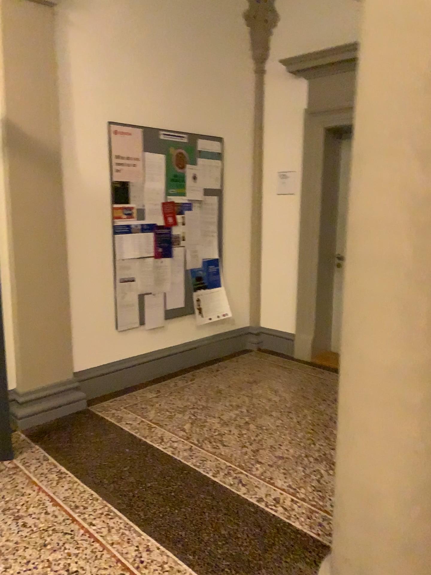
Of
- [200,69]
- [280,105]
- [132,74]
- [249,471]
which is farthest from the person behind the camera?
[280,105]

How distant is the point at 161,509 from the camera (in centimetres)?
235

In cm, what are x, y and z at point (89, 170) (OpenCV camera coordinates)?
(-93, -83, 357)

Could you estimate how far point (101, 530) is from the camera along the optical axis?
7.21 ft

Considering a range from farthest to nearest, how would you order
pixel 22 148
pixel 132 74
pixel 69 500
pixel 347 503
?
1. pixel 132 74
2. pixel 22 148
3. pixel 69 500
4. pixel 347 503

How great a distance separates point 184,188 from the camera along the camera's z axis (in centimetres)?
423

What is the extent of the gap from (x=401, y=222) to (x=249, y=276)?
143 inches

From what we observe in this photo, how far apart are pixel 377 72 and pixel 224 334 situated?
3.67m

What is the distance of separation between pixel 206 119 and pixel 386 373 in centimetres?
351

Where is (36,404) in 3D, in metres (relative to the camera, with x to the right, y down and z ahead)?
(-1.22, 0.84, 3.28)

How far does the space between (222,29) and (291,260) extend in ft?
7.29

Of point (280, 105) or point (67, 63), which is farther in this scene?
point (280, 105)

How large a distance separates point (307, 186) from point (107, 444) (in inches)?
111

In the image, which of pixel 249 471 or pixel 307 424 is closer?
pixel 249 471

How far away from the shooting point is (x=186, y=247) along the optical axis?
4324mm

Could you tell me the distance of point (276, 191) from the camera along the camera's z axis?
4695mm

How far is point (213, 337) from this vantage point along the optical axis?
465cm

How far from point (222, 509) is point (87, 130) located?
271cm

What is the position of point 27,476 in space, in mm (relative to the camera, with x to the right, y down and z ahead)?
(-1032, 1072, 2627)

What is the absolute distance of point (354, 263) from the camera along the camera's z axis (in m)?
1.39

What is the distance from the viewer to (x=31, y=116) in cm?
312

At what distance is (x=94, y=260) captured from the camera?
369cm

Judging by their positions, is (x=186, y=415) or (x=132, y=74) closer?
(x=186, y=415)
